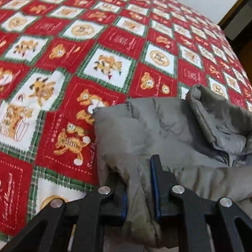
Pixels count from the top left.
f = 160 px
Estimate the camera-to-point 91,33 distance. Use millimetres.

329 mm.

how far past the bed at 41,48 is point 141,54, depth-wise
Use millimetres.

81 mm.

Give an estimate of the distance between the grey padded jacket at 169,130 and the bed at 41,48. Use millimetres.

294 mm.

